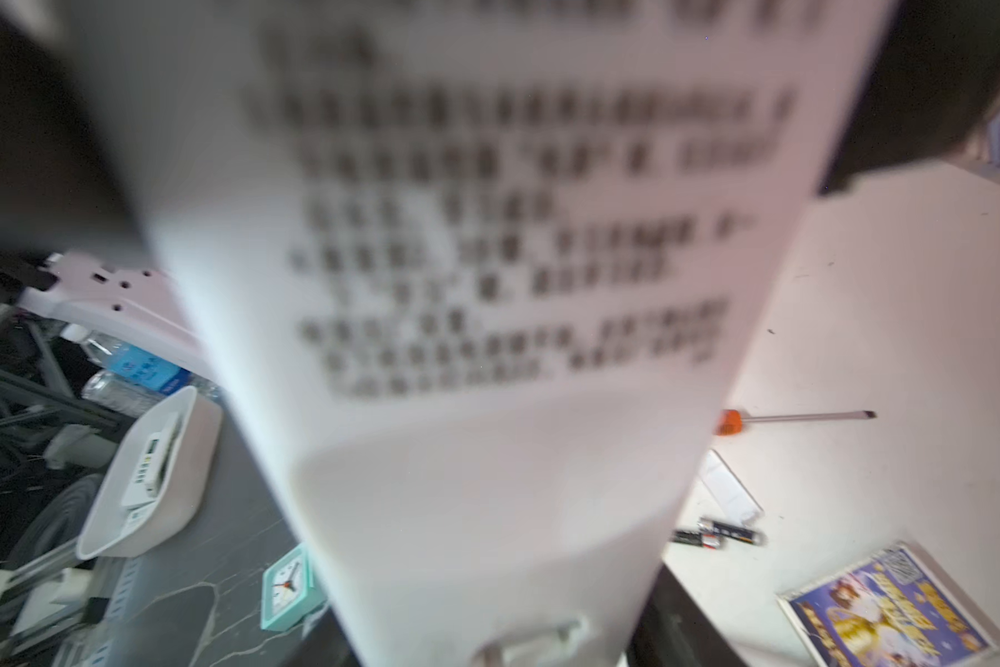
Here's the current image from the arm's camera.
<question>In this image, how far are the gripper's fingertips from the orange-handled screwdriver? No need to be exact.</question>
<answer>Roughly 0.32 m.</answer>
